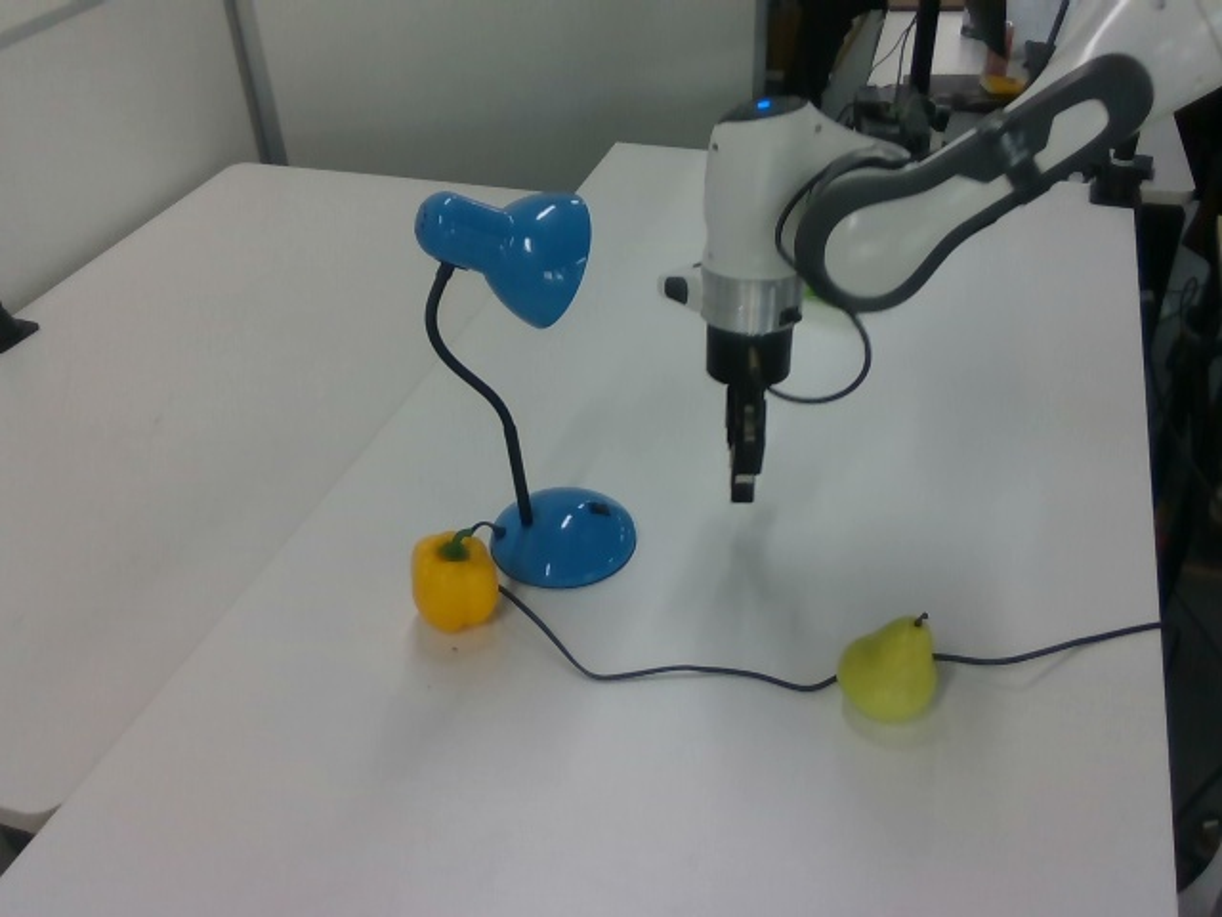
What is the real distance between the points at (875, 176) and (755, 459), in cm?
27.3
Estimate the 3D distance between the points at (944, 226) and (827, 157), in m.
0.13
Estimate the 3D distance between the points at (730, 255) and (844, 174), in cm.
11.7
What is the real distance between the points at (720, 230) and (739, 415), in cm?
16.3
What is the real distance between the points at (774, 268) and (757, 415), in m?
0.13
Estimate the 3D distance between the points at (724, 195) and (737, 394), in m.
0.17
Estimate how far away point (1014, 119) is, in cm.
78.8
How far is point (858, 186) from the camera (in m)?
0.82
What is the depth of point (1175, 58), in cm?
78.4
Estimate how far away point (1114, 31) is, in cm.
78.2
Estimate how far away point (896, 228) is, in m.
0.81
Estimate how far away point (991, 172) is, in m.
0.80
